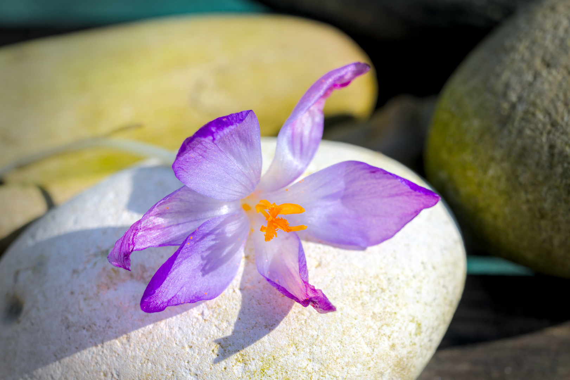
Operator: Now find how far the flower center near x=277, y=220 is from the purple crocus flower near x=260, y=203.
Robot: 7 mm
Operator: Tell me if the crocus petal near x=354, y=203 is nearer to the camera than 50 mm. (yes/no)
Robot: no
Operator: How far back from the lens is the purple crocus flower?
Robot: 118 mm
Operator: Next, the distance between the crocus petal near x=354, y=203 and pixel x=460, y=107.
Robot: 54 mm
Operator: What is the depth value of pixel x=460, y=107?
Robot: 153 mm
